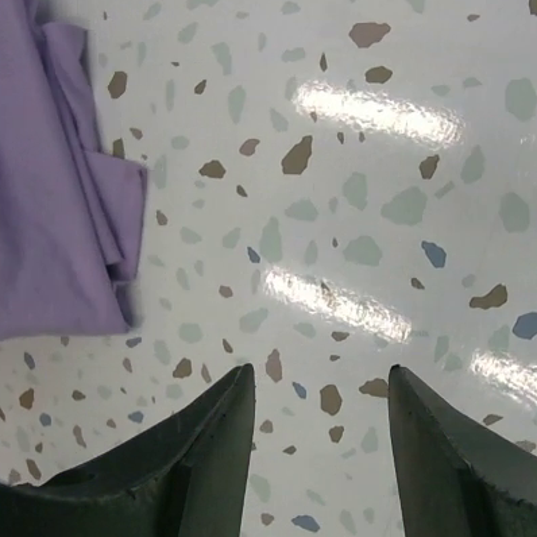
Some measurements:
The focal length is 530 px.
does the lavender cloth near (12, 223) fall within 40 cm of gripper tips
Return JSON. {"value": true}
